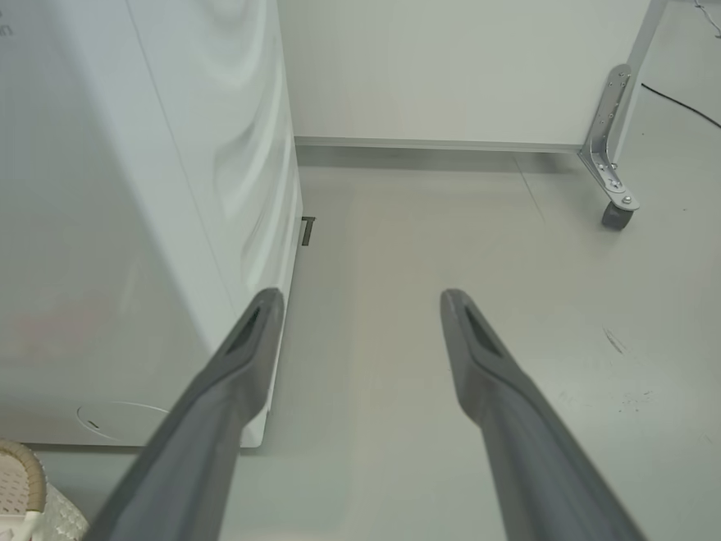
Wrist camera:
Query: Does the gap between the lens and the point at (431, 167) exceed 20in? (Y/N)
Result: Y
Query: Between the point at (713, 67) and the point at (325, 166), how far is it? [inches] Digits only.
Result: 58.5
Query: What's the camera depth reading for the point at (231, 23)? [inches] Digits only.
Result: 12.5
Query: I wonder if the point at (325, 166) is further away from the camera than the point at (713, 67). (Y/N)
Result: N
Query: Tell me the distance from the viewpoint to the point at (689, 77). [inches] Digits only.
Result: 52.2
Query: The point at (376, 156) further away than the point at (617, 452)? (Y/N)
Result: Y
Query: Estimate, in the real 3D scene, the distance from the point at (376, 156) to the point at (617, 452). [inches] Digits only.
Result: 28.6
